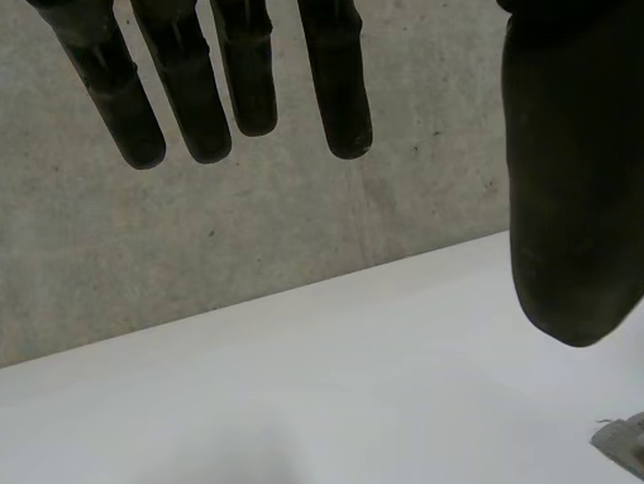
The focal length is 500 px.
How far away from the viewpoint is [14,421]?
0.435 meters

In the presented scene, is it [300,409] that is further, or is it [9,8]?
[9,8]

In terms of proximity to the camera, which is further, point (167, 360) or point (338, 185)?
point (338, 185)

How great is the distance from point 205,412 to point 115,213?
13.66 inches

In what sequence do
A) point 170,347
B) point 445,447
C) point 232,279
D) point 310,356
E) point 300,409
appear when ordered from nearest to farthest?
point 445,447, point 300,409, point 310,356, point 170,347, point 232,279

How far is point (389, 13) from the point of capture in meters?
0.684

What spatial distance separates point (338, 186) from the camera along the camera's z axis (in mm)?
694

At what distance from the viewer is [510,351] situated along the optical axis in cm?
35.6

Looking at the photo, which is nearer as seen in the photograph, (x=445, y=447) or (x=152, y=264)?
(x=445, y=447)

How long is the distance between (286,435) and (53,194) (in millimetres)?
457

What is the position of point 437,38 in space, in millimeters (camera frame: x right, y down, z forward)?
(165, -291, 706)

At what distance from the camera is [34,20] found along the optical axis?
0.577 meters

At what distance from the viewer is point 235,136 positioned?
0.650 meters

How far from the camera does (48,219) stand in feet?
1.986

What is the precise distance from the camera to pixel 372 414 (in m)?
0.312

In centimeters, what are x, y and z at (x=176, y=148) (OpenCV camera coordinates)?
(-18.4, -11.8, 63.3)

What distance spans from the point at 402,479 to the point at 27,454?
0.944 feet

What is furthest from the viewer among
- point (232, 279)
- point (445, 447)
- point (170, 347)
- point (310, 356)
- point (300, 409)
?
point (232, 279)

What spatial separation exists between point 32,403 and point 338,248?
0.404 meters

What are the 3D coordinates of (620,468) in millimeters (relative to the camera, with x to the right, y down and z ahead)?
(135, 102, 220)

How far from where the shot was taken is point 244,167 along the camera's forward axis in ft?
2.160

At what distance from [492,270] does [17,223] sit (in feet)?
1.853

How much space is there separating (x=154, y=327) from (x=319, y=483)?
0.440 meters
